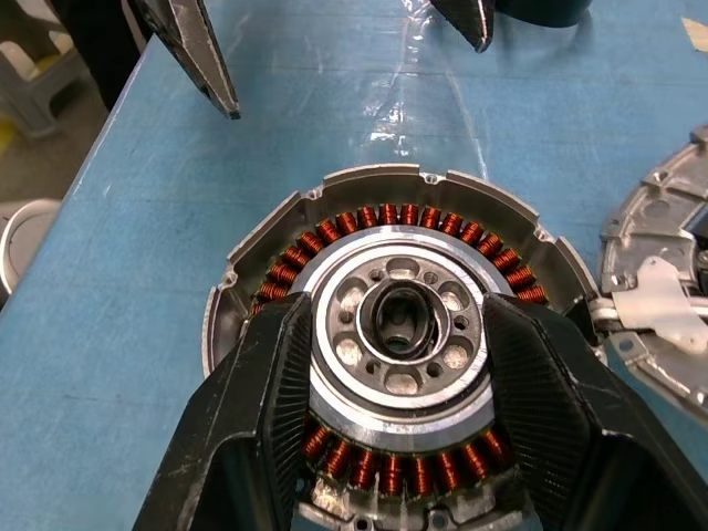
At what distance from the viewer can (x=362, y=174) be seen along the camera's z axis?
0.123 m

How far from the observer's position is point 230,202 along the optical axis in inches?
6.24

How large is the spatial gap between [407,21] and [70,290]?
0.193 metres

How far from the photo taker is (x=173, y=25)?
0.343ft

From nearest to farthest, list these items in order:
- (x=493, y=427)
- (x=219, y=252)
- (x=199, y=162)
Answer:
(x=493, y=427), (x=219, y=252), (x=199, y=162)

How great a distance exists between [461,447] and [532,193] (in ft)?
0.346

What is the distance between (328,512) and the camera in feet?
0.281

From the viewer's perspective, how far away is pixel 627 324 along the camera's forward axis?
0.095 meters

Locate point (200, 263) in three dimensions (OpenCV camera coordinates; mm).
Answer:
(-50, -2, 145)

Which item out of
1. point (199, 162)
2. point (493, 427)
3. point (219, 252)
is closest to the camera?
point (493, 427)

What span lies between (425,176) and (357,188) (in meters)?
0.019

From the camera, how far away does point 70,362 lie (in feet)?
0.418

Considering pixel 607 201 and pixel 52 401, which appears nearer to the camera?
pixel 52 401

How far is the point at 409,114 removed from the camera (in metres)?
0.183

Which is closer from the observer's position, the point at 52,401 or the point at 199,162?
the point at 52,401

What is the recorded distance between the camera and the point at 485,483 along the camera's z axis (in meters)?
0.085

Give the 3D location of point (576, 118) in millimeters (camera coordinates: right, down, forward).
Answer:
(93, -62, 181)

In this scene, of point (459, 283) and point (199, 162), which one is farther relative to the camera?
point (199, 162)

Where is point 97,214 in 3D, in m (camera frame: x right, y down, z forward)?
(-0.092, -0.020, 0.157)

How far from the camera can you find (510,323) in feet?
0.293

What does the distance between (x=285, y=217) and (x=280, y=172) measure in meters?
0.053

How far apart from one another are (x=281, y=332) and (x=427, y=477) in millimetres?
42

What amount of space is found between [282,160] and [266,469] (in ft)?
0.426
